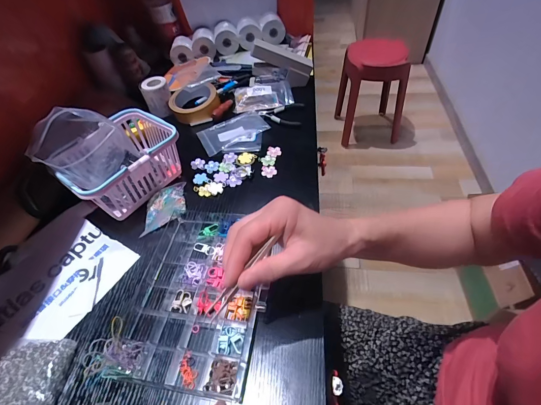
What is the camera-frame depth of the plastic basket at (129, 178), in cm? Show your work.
Opposite edges: (162, 119), (85, 200)
Real size across the view ≈ 17.0 cm
Apparent size = √((162 − 85)² + (200 − 119)²) = 112 px
Focal length ≈ 300 px
Distance = focal length × real size ÷ apparent size = 300 × 17.0 ÷ 112 = 45.5 cm
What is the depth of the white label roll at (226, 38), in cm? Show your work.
Opposite edges: (226, 20), (226, 55)
Real size across the view ≈ 8.2 cm
Apparent size = 55 − 20 = 35 px
Distance = focal length × real size ÷ apparent size = 300 × 8.2 ÷ 35 = 70.3 cm
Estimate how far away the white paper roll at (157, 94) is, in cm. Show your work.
Opposite edges: (149, 77), (166, 117)
Real size across the view ≈ 8.5 cm
Apparent size = √((166 − 149)² + (117 − 77)²) = 43 px
Distance = focal length × real size ÷ apparent size = 300 × 8.5 ÷ 43 = 59.3 cm
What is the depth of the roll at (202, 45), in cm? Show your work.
Opposite edges: (204, 27), (204, 56)
Real size across the view ≈ 6.8 cm
Apparent size = 56 − 27 = 29 px
Distance = focal length × real size ÷ apparent size = 300 × 6.8 ÷ 29 = 70.3 cm
